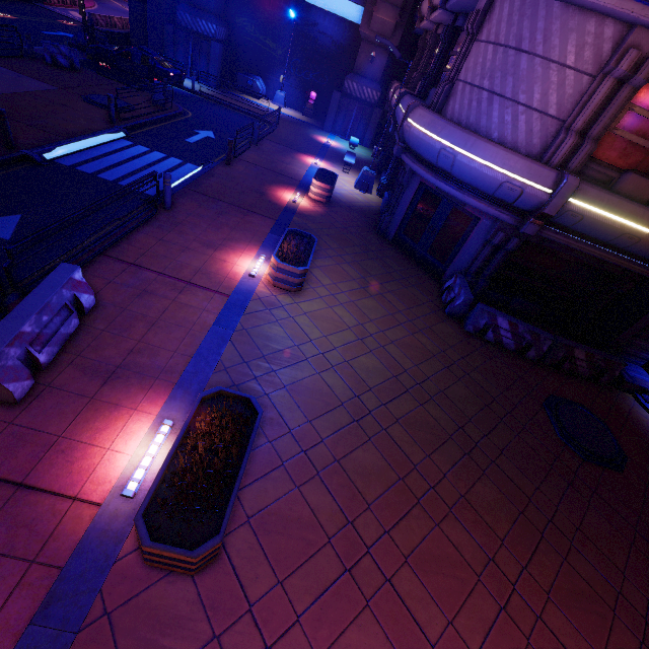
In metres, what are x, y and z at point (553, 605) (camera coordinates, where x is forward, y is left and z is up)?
(5.16, -3.64, -4.48)

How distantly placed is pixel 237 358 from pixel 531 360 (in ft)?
30.1

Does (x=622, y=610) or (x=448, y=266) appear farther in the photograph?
(x=448, y=266)

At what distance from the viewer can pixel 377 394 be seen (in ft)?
23.9

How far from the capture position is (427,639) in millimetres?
4359

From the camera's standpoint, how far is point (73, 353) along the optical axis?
19.0 ft

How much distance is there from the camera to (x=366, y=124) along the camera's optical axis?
25.7 meters

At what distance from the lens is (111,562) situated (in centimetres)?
395

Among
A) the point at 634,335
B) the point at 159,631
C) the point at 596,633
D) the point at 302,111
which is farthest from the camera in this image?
the point at 302,111

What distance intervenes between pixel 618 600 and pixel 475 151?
10.3 m

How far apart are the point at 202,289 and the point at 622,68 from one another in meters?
11.3

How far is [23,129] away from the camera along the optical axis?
36.6ft

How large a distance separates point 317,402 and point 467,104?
10024 millimetres

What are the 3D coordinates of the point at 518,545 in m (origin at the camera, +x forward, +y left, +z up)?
(5.73, -3.43, -3.89)

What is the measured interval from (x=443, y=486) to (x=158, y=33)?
3312cm

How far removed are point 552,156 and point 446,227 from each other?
363 cm

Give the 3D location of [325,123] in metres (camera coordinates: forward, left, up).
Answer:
(25.91, -0.04, 16.07)

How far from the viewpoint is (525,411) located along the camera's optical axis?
332 inches

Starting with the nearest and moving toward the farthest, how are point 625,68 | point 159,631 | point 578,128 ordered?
point 159,631 < point 625,68 < point 578,128

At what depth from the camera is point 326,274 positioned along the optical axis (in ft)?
33.9

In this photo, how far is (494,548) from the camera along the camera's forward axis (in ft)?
18.2

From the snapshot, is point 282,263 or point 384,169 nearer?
point 282,263
